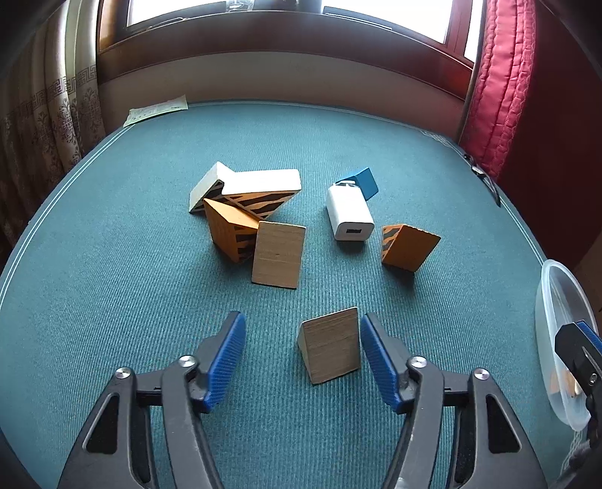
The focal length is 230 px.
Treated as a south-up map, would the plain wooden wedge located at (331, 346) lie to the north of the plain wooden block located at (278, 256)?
yes

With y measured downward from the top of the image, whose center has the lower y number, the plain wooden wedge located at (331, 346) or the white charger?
the white charger

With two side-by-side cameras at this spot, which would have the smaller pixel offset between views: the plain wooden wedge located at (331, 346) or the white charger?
the white charger

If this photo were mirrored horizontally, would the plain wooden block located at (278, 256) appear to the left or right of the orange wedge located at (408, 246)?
right

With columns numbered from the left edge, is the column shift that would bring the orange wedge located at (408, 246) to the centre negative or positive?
negative

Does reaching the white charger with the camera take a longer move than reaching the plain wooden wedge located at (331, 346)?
yes

